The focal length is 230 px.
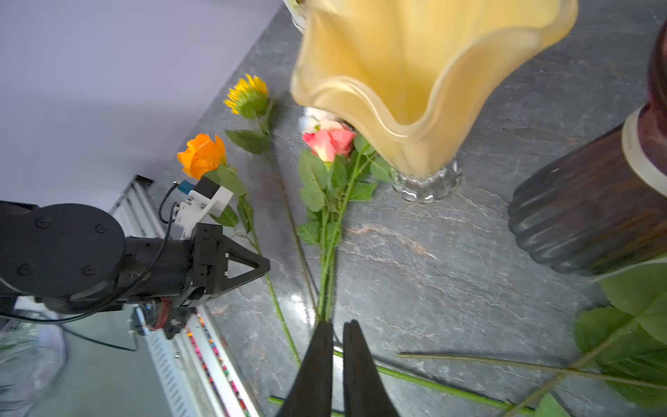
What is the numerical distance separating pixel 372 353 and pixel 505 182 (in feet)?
0.831

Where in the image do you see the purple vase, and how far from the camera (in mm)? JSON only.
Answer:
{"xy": [584, 216], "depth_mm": 164}

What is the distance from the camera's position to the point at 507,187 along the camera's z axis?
0.281m

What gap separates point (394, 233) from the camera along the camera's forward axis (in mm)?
318

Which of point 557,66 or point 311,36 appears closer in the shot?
point 311,36

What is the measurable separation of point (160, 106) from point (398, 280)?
631 mm

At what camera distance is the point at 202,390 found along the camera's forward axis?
367 millimetres

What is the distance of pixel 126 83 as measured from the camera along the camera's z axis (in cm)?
49.4

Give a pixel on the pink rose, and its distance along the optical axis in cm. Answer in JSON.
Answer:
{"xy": [330, 139], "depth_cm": 31.9}

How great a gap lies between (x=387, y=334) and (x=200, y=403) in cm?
31.4

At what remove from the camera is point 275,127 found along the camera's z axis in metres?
0.462

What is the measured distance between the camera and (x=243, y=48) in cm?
59.0

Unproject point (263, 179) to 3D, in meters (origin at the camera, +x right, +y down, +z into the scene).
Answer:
(-0.133, -0.040, 0.436)

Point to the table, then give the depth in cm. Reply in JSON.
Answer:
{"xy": [451, 288], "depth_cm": 27.6}

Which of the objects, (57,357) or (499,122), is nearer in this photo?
(499,122)

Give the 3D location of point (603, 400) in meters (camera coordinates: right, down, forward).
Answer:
(0.241, 0.166, 0.209)

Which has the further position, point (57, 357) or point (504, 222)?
point (57, 357)

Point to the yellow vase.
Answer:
[414, 71]

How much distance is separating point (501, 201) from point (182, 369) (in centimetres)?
53.6

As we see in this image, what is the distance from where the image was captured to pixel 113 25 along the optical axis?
0.443 meters

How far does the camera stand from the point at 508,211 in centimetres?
26.0
